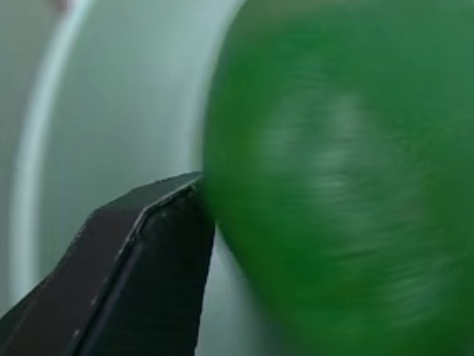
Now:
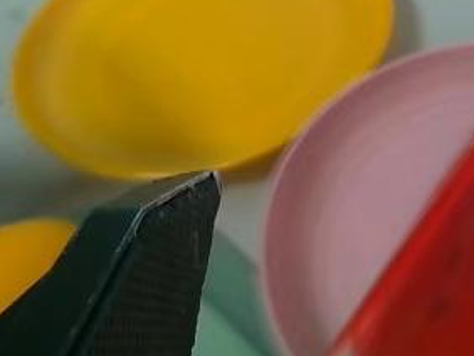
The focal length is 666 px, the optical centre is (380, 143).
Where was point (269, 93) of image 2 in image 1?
out of view
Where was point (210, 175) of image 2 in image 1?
on the gripper
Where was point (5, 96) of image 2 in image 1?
out of view
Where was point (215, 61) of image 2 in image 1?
out of view
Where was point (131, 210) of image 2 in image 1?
on the gripper
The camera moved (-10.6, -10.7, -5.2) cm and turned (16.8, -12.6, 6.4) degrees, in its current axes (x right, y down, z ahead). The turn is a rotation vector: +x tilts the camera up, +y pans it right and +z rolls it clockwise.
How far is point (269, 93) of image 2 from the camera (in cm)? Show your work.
Same point in image 1: out of view, so can't triangulate
Estimated depth ≈ 32.7 cm
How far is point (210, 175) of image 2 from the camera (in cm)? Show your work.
Same point in image 1: it moves with the camera, so can't triangulate
Estimated depth ≈ 10.1 cm
